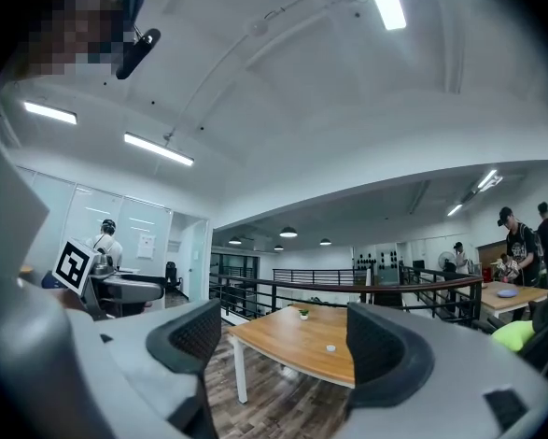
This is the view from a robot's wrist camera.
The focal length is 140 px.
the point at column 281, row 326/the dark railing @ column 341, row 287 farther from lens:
The dark railing @ column 341, row 287
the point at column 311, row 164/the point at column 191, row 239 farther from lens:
The point at column 191, row 239
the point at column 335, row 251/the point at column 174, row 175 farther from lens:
The point at column 335, row 251
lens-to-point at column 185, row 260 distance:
4.24 m
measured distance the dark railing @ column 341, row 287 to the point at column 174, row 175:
3.99 m
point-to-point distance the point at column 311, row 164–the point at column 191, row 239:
4.09 m
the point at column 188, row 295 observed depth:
3.77 m
